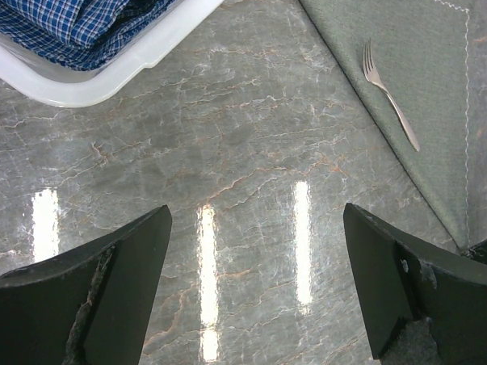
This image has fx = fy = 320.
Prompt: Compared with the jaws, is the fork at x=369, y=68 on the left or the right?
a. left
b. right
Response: b

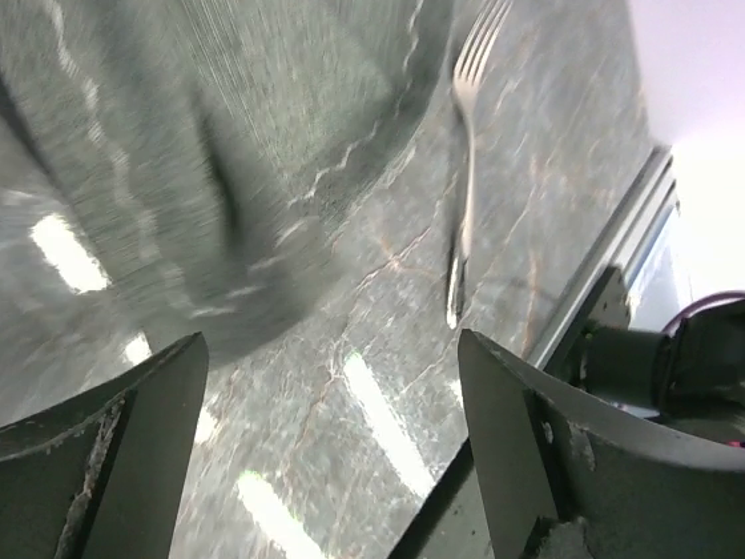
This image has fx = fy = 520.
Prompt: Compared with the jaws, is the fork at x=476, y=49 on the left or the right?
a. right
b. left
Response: a

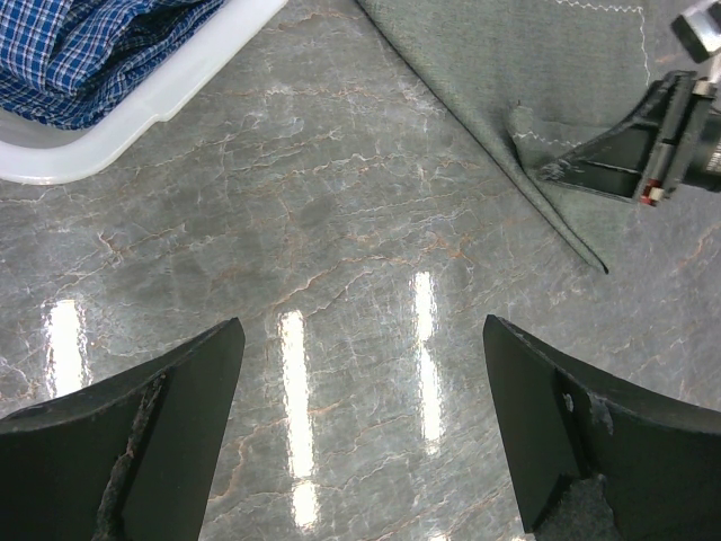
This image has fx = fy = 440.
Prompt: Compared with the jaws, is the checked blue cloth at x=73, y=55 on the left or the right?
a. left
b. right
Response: a

